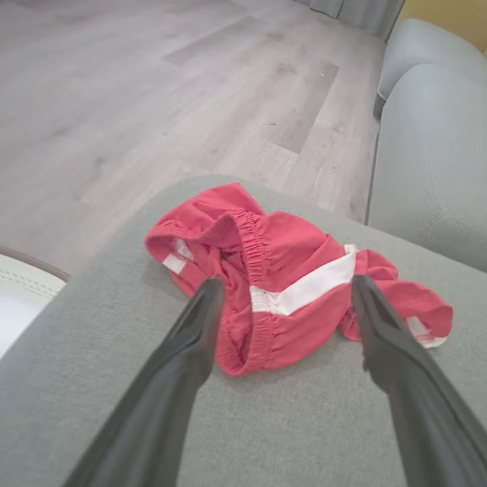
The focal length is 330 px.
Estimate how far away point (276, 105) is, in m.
1.467
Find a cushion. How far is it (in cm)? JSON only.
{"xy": [258, 419], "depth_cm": 24.5}
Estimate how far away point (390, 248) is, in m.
0.438
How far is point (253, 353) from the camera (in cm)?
24.6
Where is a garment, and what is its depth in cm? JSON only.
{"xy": [272, 243], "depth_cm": 26.8}
